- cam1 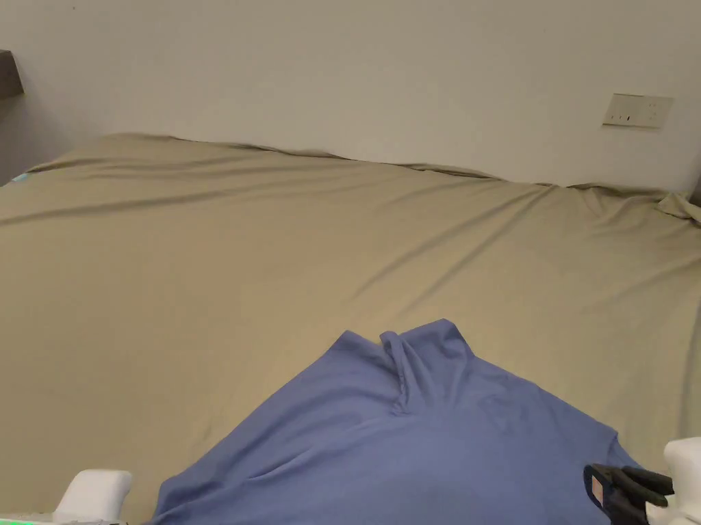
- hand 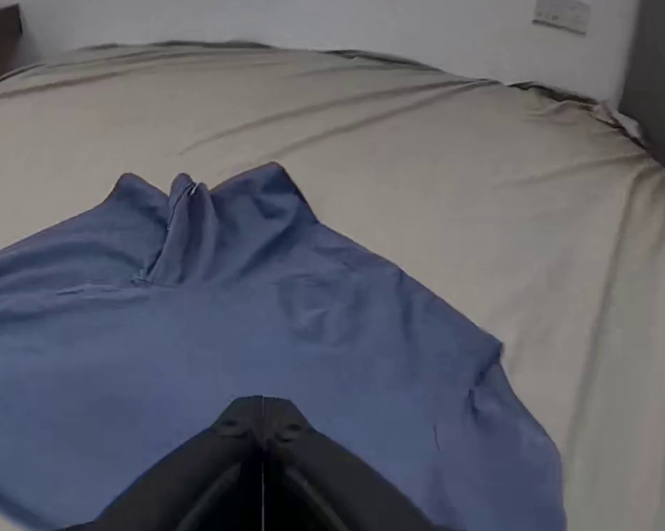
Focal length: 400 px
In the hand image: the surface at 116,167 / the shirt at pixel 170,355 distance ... 34.7 cm
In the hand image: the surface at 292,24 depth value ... 107.7 cm
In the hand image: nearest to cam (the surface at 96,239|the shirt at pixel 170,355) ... The shirt at pixel 170,355
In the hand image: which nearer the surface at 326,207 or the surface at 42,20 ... The surface at 326,207
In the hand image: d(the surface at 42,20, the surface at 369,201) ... 162.7 cm
